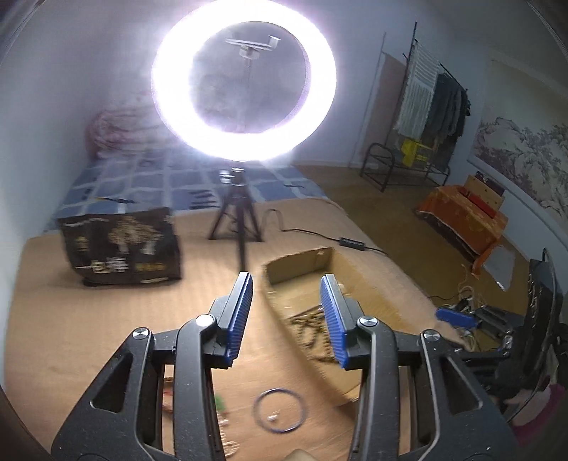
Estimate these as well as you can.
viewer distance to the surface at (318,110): 12.1 in
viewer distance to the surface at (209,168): 32.1 in
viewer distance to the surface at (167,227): 12.4 in
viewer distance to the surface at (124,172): 26.7 in
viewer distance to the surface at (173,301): 12.9 in
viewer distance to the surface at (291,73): 10.5 in
